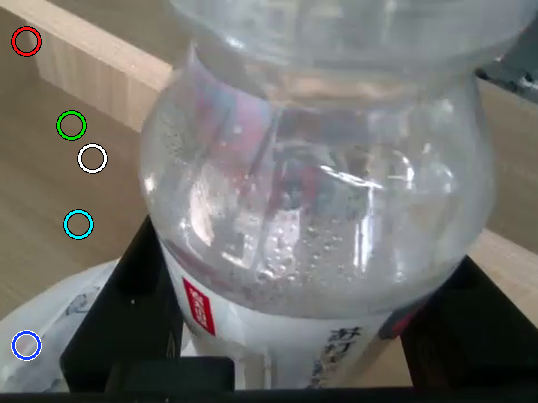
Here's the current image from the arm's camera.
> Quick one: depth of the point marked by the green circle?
51.5 cm
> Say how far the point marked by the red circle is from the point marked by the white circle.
22.4 cm
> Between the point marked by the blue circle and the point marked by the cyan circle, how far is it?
16.8 cm
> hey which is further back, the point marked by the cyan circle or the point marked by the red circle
the point marked by the red circle
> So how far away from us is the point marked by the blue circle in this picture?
28.9 cm
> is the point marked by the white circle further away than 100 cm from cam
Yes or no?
no
